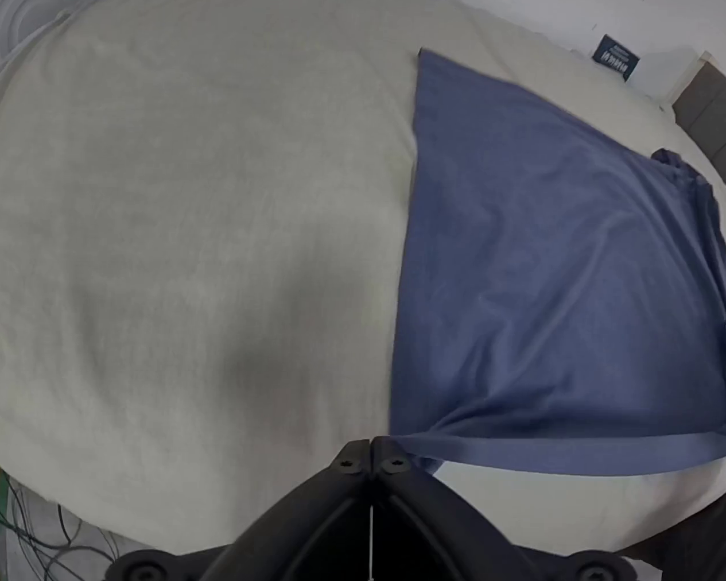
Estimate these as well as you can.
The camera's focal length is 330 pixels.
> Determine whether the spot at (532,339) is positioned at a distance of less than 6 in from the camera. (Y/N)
N
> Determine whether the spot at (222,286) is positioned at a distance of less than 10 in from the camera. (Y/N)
Y
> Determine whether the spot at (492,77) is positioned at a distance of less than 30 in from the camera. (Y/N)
Y
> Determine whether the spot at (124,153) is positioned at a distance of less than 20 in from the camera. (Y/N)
Y
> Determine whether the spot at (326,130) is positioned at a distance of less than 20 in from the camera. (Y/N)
Y
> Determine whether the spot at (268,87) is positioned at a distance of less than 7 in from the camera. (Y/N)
N
